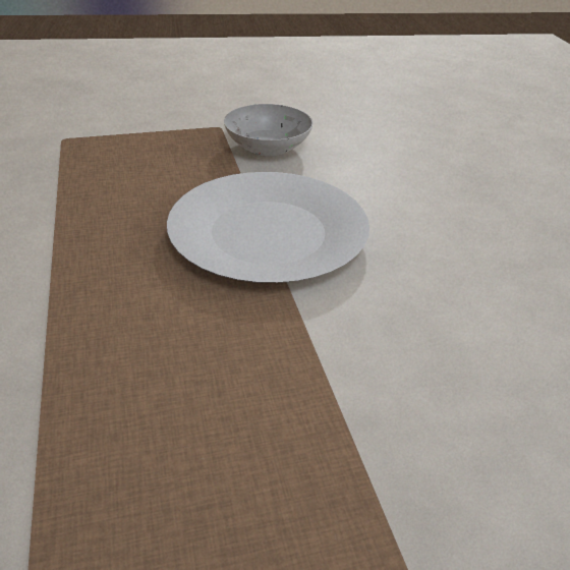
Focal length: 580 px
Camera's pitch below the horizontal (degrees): 39
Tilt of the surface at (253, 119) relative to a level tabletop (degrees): 51
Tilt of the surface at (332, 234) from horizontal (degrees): 22
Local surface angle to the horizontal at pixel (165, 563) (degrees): 0
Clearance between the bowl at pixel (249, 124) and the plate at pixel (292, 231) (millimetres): 47
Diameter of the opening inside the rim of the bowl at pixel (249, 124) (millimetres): 108
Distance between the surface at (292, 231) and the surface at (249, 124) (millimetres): 242
